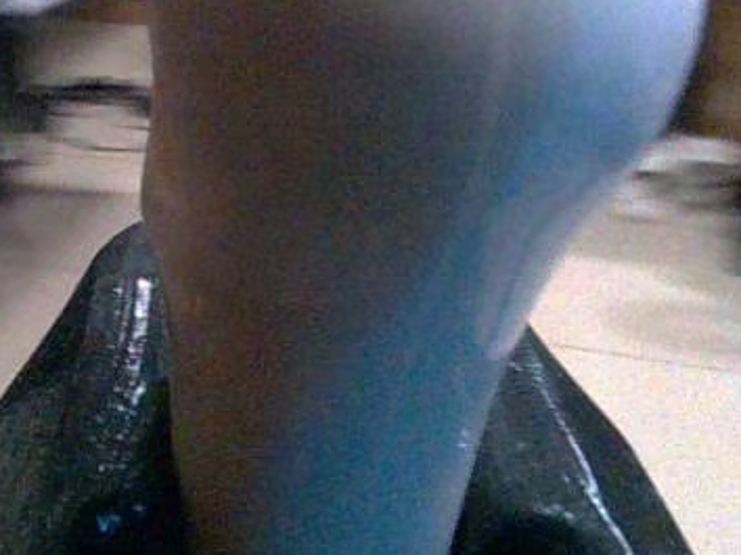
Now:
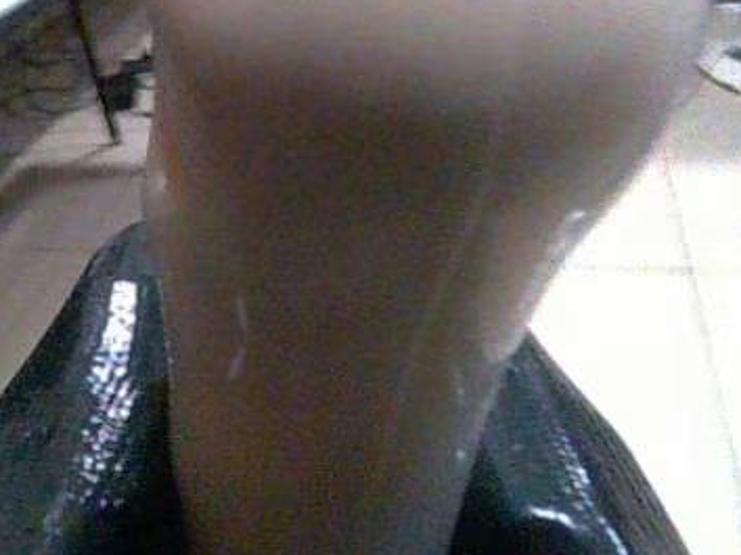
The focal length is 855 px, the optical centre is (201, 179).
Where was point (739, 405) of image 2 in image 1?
hidden
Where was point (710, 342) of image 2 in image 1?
hidden
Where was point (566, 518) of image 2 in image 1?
on the gripper
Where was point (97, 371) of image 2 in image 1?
on the gripper
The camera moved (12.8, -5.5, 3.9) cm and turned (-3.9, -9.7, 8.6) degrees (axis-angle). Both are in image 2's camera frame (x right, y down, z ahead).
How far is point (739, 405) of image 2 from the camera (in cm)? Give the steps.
Same point in image 1: hidden, so can't triangulate
Estimated depth ≈ 97.4 cm
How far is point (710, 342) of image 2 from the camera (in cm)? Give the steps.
Same point in image 1: hidden, so can't triangulate
Estimated depth ≈ 105.8 cm
